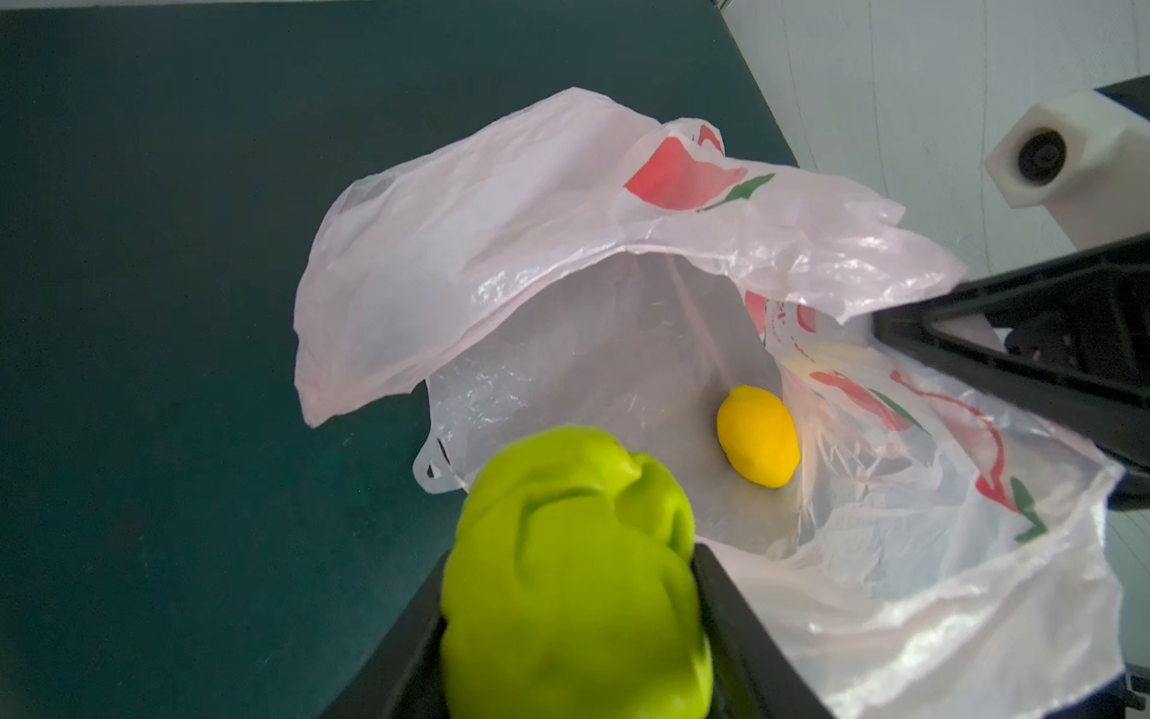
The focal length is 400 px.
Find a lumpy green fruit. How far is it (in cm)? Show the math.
Location: (572, 561)
Endpoints: (444, 572), (692, 572)
Apparent size = 692 - 444 = 248 px
True size ≈ 4.9 cm
Distance from the camera = focal length × true size / apparent size = 400 × 4.9 / 248 = 7.9 cm
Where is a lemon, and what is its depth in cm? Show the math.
Location: (758, 436)
Endpoints: (725, 454), (793, 420)
Apparent size = √((793 - 725)² + (454 - 420)²) = 76 px
True size ≈ 6.5 cm
Distance from the camera = focal length × true size / apparent size = 400 × 6.5 / 76 = 34.2 cm
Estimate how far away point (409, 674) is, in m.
0.067
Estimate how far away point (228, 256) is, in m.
0.257
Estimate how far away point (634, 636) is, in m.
0.071
